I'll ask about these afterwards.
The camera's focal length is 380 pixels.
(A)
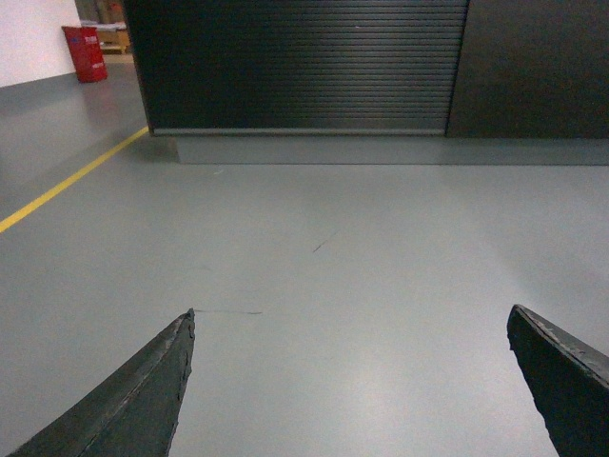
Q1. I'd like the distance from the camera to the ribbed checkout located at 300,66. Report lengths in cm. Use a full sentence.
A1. The range from the camera to the ribbed checkout located at 300,66 is 155.9 cm.

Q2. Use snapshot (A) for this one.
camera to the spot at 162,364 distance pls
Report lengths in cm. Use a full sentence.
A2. The spot at 162,364 lies at roughly 8.0 cm from the camera.

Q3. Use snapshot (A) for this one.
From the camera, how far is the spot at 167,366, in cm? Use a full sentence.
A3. The distance from the camera to the spot at 167,366 is 8.2 cm.

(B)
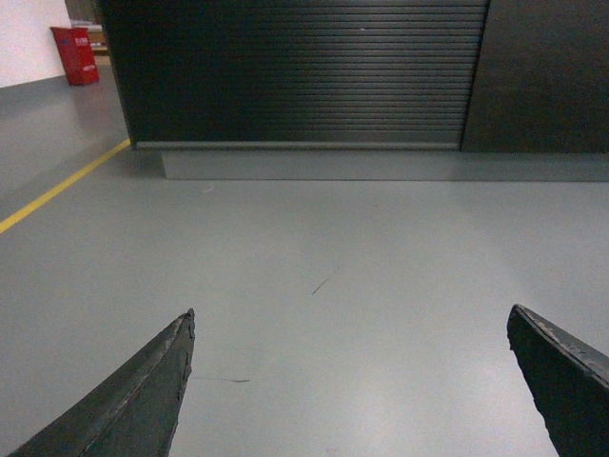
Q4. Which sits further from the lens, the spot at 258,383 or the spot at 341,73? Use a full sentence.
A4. Of the spot at 341,73 and the spot at 258,383, the more remote from the camera is the spot at 341,73.

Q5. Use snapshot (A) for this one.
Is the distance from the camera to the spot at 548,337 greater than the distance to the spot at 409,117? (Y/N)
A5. N

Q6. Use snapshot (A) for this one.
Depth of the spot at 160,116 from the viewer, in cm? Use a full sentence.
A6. The camera is separated from the spot at 160,116 by 167.4 cm.

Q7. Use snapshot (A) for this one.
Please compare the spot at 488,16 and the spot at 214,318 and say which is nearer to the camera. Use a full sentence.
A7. Between the spot at 488,16 and the spot at 214,318, the one that comes first in depth is the spot at 214,318.

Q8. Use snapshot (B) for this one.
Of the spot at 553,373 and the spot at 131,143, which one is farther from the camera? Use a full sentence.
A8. Of the spot at 131,143 and the spot at 553,373, the one farther from the camera is the spot at 131,143.

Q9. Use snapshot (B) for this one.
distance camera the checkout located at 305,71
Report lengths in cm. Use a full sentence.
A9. The camera's distance to the checkout located at 305,71 comes out to 139.1 cm.

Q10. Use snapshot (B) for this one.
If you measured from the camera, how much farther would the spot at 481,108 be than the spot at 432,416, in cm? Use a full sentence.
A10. Seen from the camera, the spot at 481,108 lies further off than the spot at 432,416 by about 72.8 cm.

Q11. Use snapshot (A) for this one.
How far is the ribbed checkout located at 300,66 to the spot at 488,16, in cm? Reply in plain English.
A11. Straight-line distance, the ribbed checkout located at 300,66 to the spot at 488,16: 74.6 cm.

